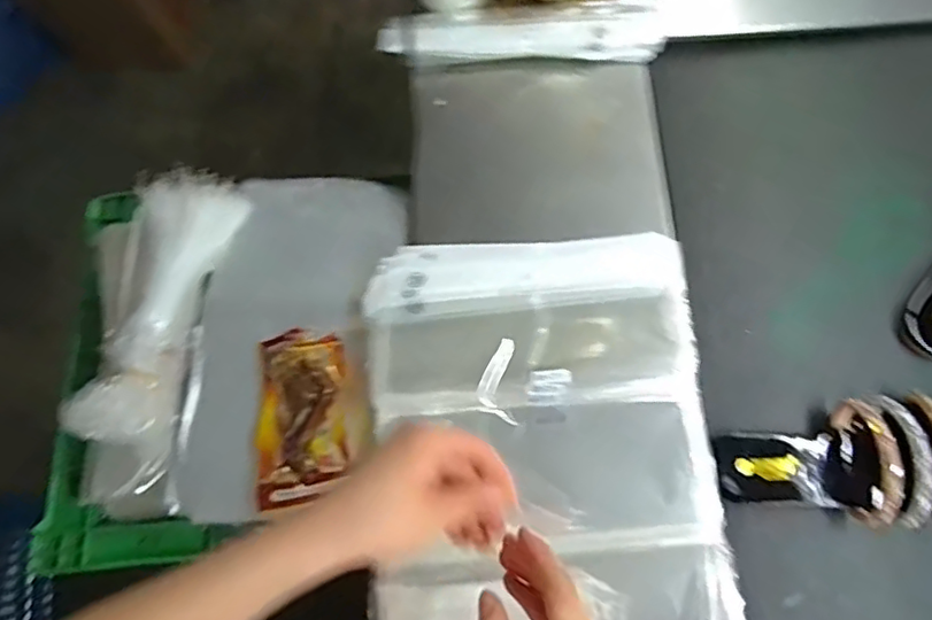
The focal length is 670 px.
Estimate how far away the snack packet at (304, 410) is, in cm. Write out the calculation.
Edge pixels: (304, 328), (304, 503)
Physical size ≈ 15.6 cm
Apparent size = 503 - 328 = 175 px
Depth = focal length * physical size / apparent size = 670 * 15.6 / 175 = 59.7 cm
